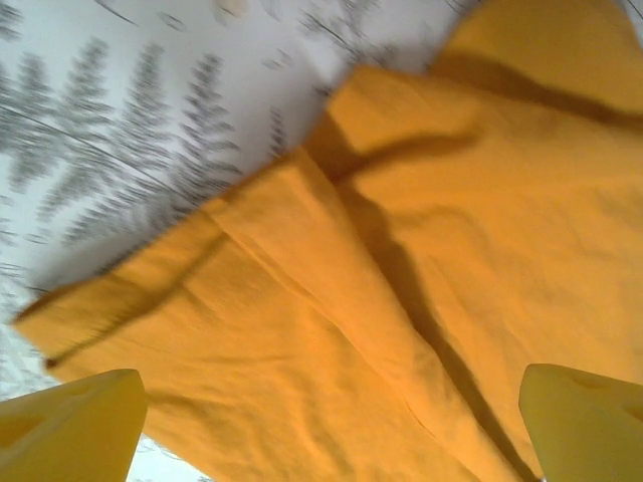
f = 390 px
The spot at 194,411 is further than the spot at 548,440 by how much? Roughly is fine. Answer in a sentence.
From the camera, the spot at 194,411 is more distant than the spot at 548,440 by 92 mm.
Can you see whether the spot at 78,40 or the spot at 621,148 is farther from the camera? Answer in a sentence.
Out of the spot at 78,40 and the spot at 621,148, the one further from the camera is the spot at 621,148.
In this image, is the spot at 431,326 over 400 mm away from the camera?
no
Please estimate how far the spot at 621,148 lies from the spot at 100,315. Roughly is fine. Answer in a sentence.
The vector from the spot at 621,148 to the spot at 100,315 has a length of 239 mm.
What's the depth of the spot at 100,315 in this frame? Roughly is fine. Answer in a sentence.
The z-distance from the camera to the spot at 100,315 is 142 mm.
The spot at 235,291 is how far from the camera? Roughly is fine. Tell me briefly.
The spot at 235,291 sits 150 mm from the camera.
